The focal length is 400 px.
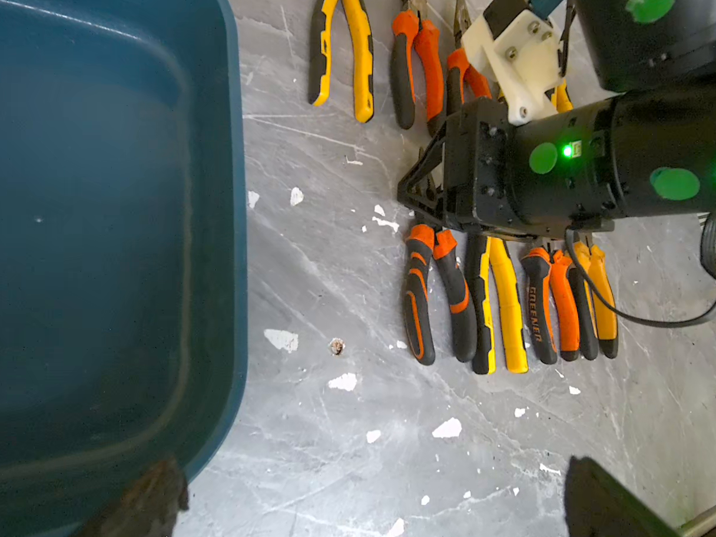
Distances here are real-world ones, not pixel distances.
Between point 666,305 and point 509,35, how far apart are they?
0.421 m

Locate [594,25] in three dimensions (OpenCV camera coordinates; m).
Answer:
(0.092, -0.089, 0.148)

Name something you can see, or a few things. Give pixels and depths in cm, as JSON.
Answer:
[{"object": "teal storage box", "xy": [14, 218], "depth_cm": 19.0}]

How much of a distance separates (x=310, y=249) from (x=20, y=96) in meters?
0.167

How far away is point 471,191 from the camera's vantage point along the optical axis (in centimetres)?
21.1

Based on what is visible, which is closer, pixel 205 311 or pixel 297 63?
pixel 205 311

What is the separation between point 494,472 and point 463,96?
0.303m

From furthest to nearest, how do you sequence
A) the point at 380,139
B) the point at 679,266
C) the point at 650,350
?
the point at 679,266 → the point at 650,350 → the point at 380,139

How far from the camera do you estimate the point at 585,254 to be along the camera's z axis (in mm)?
375

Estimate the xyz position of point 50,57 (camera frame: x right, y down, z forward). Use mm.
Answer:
(-163, -105, 211)

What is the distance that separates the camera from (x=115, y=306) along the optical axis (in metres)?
0.203

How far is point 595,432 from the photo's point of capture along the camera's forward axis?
0.362m

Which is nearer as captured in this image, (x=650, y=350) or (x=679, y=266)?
(x=650, y=350)

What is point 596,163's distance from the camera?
173mm

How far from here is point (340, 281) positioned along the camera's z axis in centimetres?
26.8

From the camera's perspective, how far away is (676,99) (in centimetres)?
15.0

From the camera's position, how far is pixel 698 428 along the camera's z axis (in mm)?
452

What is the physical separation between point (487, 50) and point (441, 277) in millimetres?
147
